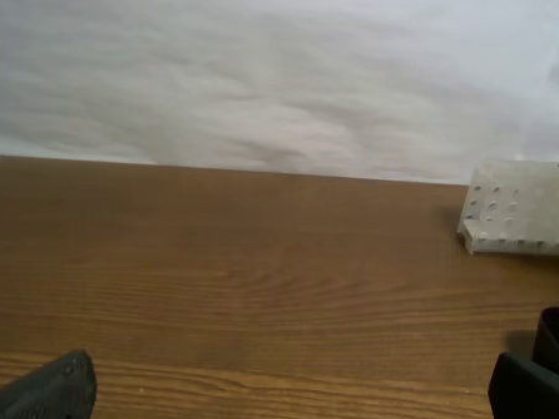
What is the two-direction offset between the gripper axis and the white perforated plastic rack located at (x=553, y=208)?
10.4in to the right / 4.1in down
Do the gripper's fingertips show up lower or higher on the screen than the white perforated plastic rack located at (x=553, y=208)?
lower
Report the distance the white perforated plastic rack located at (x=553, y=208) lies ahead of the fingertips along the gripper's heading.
approx. 13.6in
